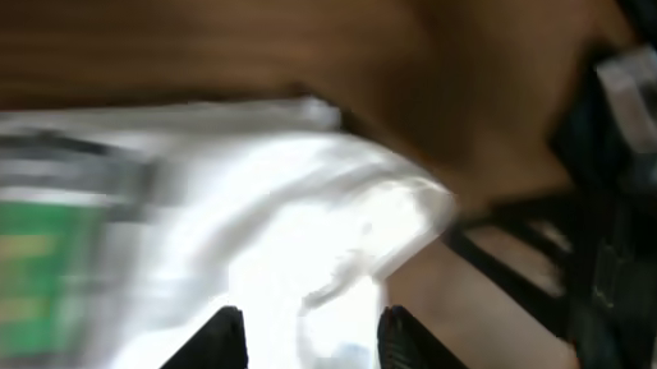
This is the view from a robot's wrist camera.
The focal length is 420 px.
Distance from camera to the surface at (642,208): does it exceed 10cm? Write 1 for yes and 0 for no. 1
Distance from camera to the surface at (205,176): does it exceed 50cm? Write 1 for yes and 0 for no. 0
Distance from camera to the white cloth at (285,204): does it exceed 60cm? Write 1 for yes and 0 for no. 0
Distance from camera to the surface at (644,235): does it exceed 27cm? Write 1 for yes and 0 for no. 0
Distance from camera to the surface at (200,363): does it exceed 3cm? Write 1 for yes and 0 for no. 1
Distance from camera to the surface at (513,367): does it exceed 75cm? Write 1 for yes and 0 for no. 0
